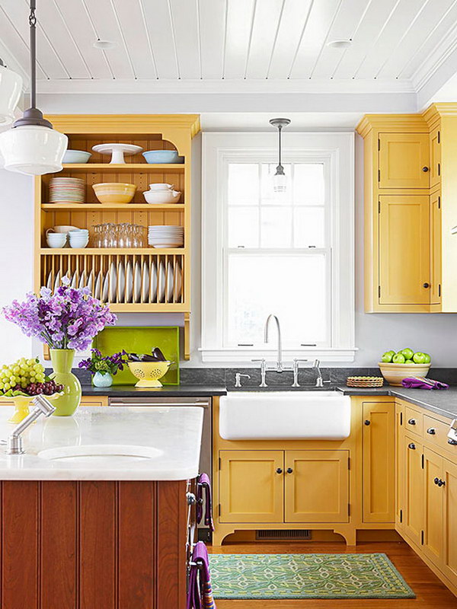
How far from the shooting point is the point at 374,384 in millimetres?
4582

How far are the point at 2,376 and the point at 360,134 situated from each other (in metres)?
3.29

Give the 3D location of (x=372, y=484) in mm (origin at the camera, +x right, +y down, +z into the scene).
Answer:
(866, 1087, 4348)

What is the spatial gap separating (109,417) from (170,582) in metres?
1.13

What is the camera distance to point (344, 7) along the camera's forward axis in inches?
135

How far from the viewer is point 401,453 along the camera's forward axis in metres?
4.18

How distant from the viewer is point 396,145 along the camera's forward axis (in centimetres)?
470

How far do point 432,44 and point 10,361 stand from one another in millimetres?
3391

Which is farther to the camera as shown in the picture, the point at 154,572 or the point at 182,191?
the point at 182,191

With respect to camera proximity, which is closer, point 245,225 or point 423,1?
point 423,1

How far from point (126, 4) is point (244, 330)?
233cm

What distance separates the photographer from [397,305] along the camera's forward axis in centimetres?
468

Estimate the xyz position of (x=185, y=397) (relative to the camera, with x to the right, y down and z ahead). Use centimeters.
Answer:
(-26, 56, 431)

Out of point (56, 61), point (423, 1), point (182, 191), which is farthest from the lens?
point (182, 191)

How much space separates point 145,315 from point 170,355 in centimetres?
34

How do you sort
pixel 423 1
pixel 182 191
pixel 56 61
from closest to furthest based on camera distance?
pixel 423 1 < pixel 56 61 < pixel 182 191

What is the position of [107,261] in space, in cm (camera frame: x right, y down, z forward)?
(-81, -29, 481)

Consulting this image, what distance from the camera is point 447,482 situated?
3293 millimetres

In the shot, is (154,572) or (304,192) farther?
(304,192)

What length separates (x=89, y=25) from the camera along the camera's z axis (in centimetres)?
366

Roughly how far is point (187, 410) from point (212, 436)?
1.24 meters

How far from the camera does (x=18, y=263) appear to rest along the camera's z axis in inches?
197

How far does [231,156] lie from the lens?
197 inches
